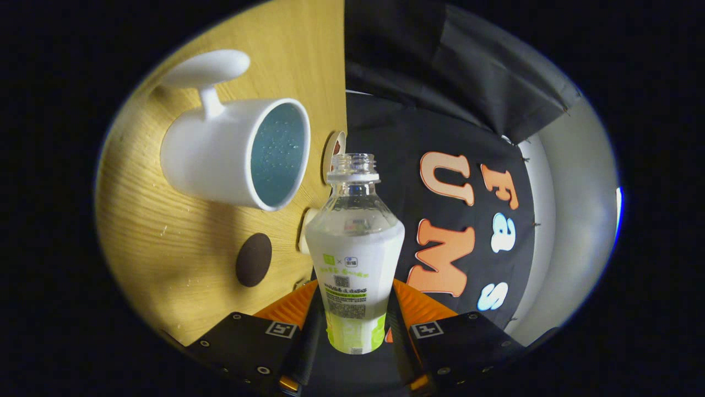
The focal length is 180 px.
Am I right that the bottle seen at column 353, row 259 is closer to the camera than point column 367, row 93, or not?
yep

In terms of distance from the camera, does point column 363, row 188 exceed point column 497, row 226?
nope

Distance from camera to point column 416, row 161: does it exceed 400 millimetres?
yep

For the log: distance between point column 367, row 93 and point column 497, row 226? No need to be exact. Don't use digits.
one thousand sixty-two millimetres

By what amount is point column 364, row 113 deeper than point column 342, row 230? No need to be exact. Don't use digits.
seven hundred twenty-nine millimetres

What's the distance to point column 373, row 234 from the camera position? No need to be exact. Don't use digits.
eighty-four millimetres

